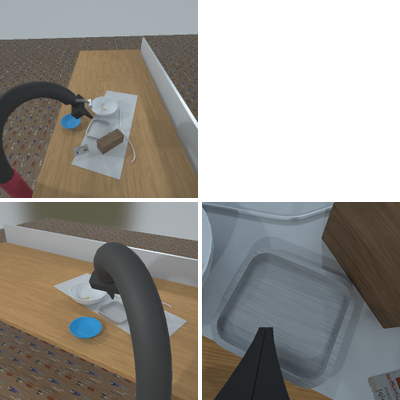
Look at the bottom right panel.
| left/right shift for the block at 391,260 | 11.4 centimetres to the right. |
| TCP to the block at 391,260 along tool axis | 7.2 centimetres. |
